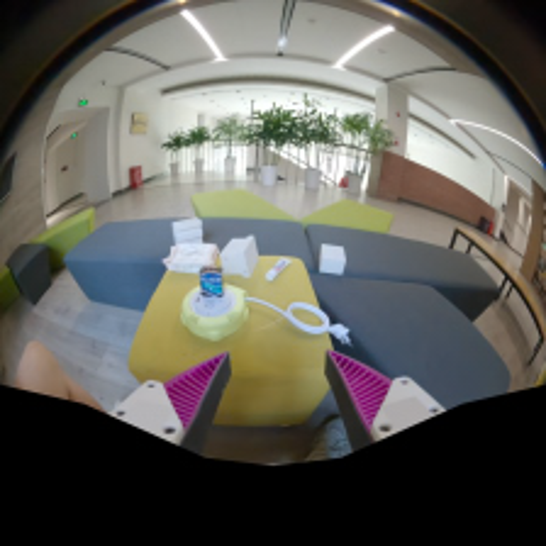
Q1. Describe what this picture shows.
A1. A wide-angle view from a gripper shows a bright indoor lounge with padded seating, a yellow stool holding several small items, and tall potted plants in the background.

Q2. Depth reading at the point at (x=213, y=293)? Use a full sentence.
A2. From the viewpoint of this photo, the point at (x=213, y=293) is 0.42 metres away.

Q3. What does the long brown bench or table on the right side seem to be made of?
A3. Its top seems to be made of wood.

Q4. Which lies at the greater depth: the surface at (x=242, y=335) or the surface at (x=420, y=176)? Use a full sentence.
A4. Of the pair the surface at (x=242, y=335) and the surface at (x=420, y=176), the one farther out is the surface at (x=420, y=176).

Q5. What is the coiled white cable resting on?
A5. It is resting on the yellow padded seat.

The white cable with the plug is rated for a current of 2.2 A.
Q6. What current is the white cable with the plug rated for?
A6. 2.2 A

